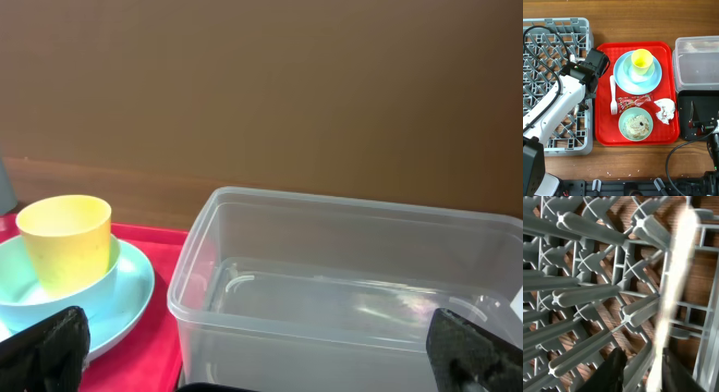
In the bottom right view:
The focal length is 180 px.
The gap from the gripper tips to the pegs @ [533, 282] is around 0.118 m.
